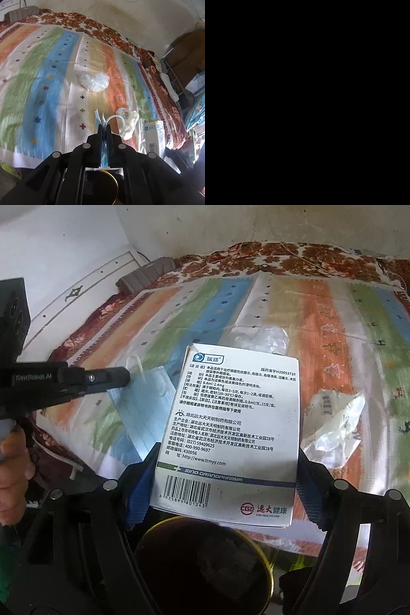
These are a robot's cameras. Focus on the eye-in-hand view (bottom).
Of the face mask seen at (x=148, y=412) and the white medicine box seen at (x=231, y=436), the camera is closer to the white medicine box.
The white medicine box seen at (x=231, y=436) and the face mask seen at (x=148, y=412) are 0.094 metres apart.
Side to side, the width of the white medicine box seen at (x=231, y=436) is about 0.069 metres.
